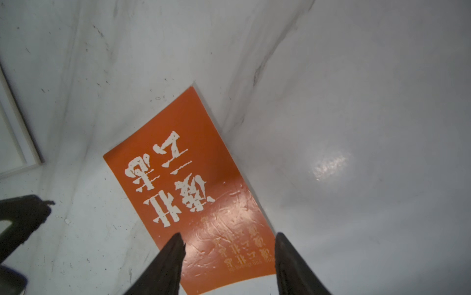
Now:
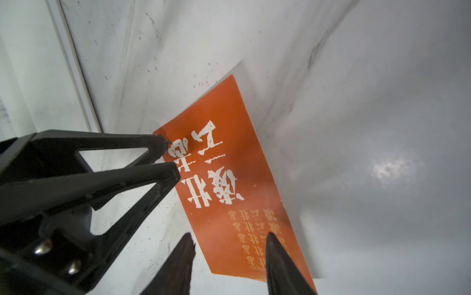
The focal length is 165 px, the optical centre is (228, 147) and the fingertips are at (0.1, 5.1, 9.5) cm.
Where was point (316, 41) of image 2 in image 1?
[258, 64]
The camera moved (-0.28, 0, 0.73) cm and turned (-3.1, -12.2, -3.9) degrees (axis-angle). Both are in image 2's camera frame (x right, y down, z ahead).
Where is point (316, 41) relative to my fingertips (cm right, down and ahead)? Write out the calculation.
Match in image 1: (258, 64)
Lens distortion: small, but non-square pixels can throw off triangulation
Depth ≈ 8.2 cm
Right of the camera ≈ 4.4 cm
Down from the camera ≈ -4.9 cm
From the fingertips = (right, down, depth) − fingertips = (4.4, -4.9, 8.2) − (0.1, 5.1, 9.5) = (4.3, -10.0, -1.3) cm
Between the fingers? no
